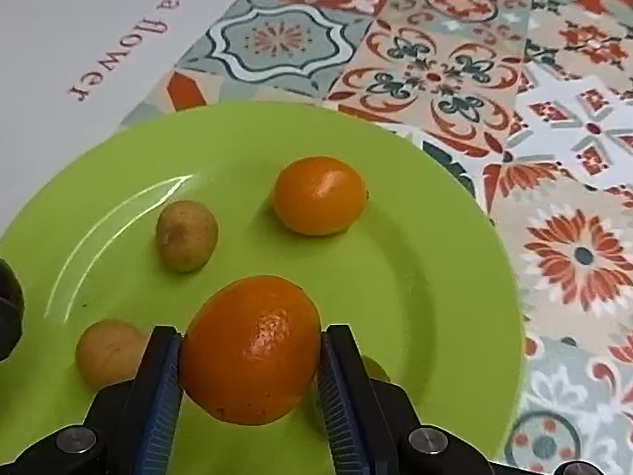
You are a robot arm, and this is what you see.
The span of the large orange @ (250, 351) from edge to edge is 2.9 centimetres.
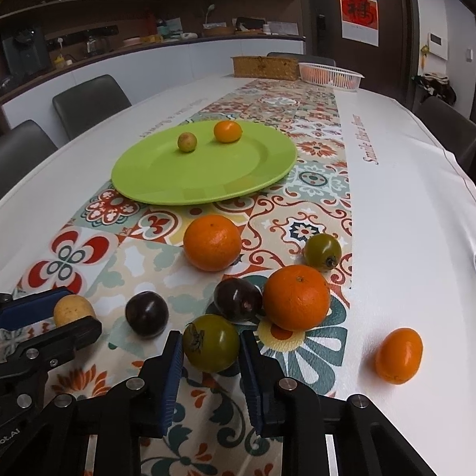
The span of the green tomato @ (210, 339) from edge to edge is 2.6 centimetres.
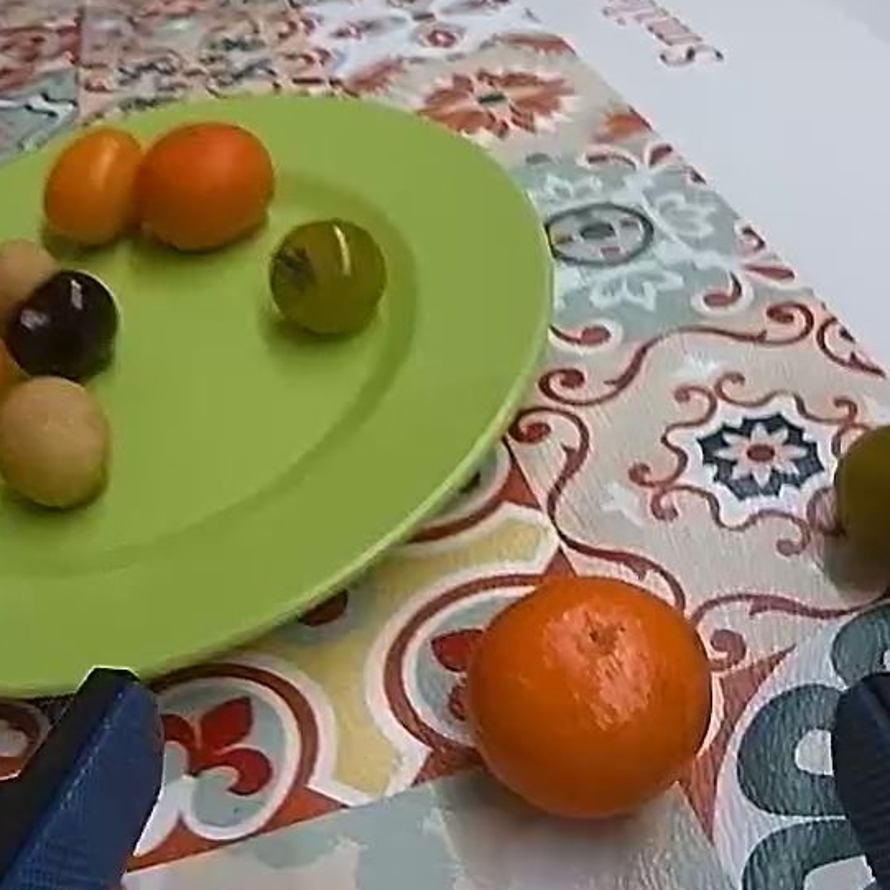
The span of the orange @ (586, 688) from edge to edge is 3.8 centimetres.
